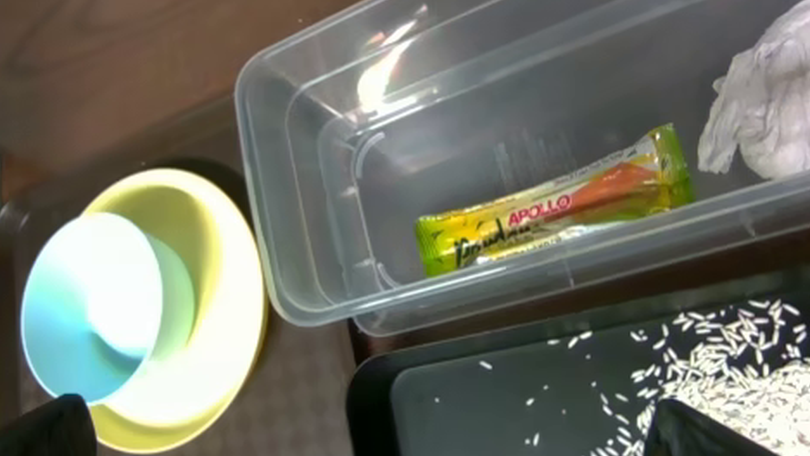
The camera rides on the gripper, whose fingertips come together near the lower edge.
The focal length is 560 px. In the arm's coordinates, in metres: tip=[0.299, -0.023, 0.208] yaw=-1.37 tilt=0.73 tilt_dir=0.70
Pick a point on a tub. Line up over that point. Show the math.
Tub: at (316, 158)
Where the gripper would land: (526, 384)
Gap right in the picture ≈ -0.103 m
Gap up in the picture ≈ 0.123 m
Picture right, in the arm's axes = (cos(yaw), sin(yaw)) = (cos(-1.37), sin(-1.37)) = (0.199, -0.980)
Picture up, in the arm's axes = (-sin(yaw), cos(yaw)) = (0.980, 0.199)
Move = gap right × picture right + gap up × picture up = -0.103 × (0.199, -0.980) + 0.123 × (0.980, 0.199) = (0.100, 0.125) m
New position = tip + move = (0.299, -0.023) + (0.100, 0.125) = (0.399, 0.102) m
Distance to move = √(0.100² + 0.125²) = 0.160 m
Lined up already (within 0.02 m)? 0.160 ≥ 0.02, so no
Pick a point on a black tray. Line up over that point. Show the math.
Black tray: at (508, 434)
Where the gripper would land: (526, 384)
Gap right in the picture ≈ -0.010 m
Gap up in the picture ≈ -0.025 m
Picture right, in the arm's axes = (cos(yaw), sin(yaw)) = (cos(-1.37), sin(-1.37)) = (0.199, -0.980)
Picture up, in the arm's axes = (-sin(yaw), cos(yaw)) = (0.980, 0.199)
Move = gap right × picture right + gap up × picture up = -0.010 × (0.199, -0.980) + (-0.025) × (0.980, 0.199) = (-0.026, 0.005) m
New position = tip + move = (0.299, -0.023) + (-0.026, 0.005) = (0.273, -0.018) m
Distance to move = √((-0.026)² + 0.005²) = 0.026 m
Lined up already (within 0.02 m)? 0.026 ≥ 0.02, so no
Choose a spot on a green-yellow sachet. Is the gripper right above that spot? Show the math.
Green-yellow sachet: at (558, 216)
Where the gripper would land: (526, 384)
Gap right in the picture ≈ 0.022 m
Gap up in the picture ≈ 0.083 m
Picture right, in the arm's axes = (cos(yaw), sin(yaw)) = (cos(-1.37), sin(-1.37)) = (0.199, -0.980)
Picture up, in the arm's axes = (-sin(yaw), cos(yaw)) = (0.980, 0.199)
Move = gap right × picture right + gap up × picture up = 0.022 × (0.199, -0.980) + 0.083 × (0.980, 0.199) = (0.086, -0.005) m
New position = tip + move = (0.299, -0.023) + (0.086, -0.005) = (0.385, -0.028) m
Distance to move = √(0.086² + (-0.005)²) = 0.086 m
Lined up (within 0.02 m)? 0.086 ≥ 0.02, so no
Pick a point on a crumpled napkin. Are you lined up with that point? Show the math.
Crumpled napkin: at (800, 80)
Where the gripper would land: (526, 384)
Gap right in the picture ≈ 0.129 m
Gap up in the picture ≈ 0.135 m
Picture right, in the arm's axes = (cos(yaw), sin(yaw)) = (cos(-1.37), sin(-1.37)) = (0.199, -0.980)
Picture up, in the arm's axes = (-sin(yaw), cos(yaw)) = (0.980, 0.199)
Move = gap right × picture right + gap up × picture up = 0.129 × (0.199, -0.980) + 0.135 × (0.980, 0.199) = (0.158, -0.100) m
New position = tip + move = (0.299, -0.023) + (0.158, -0.100) = (0.457, -0.123) m
Distance to move = √(0.158² + (-0.100)²) = 0.187 m
Lined up (within 0.02 m)? 0.187 ≥ 0.02, so no
